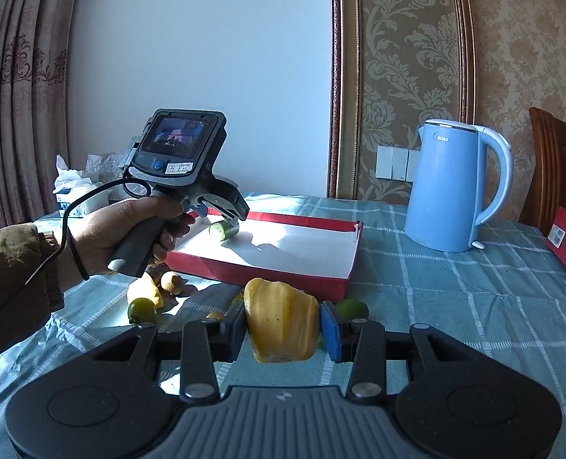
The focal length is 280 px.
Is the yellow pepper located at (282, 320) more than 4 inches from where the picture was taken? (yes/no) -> yes
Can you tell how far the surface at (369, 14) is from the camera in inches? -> 23.3
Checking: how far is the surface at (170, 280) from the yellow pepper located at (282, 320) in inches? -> 10.0
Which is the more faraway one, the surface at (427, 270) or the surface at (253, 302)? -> surface at (427, 270)
